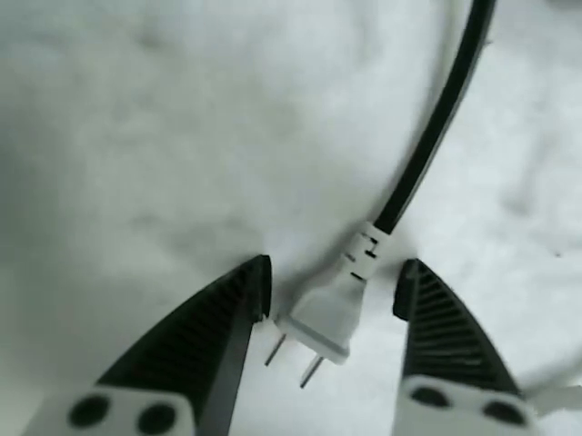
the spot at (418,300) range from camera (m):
0.11
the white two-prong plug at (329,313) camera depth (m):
0.12
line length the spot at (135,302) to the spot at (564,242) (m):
0.13
